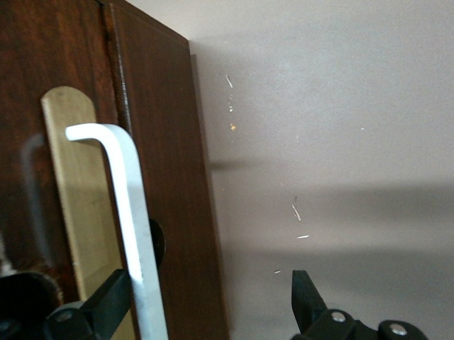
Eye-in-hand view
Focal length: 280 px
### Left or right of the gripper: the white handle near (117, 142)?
Left.

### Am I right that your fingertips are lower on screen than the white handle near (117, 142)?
Yes.

